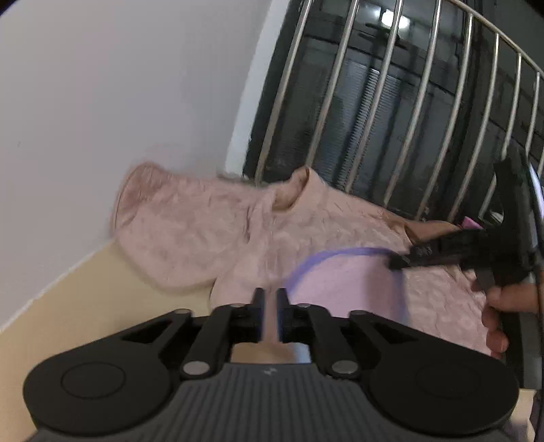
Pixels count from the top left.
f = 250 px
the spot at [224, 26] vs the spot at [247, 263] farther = spot at [224, 26]
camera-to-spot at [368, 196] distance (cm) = 77.4
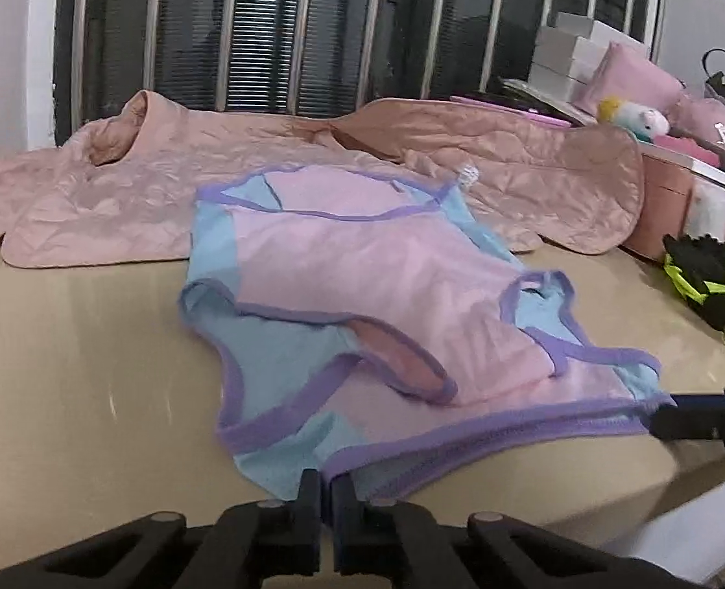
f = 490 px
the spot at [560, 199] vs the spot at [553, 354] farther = spot at [560, 199]
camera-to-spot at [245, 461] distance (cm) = 17.8
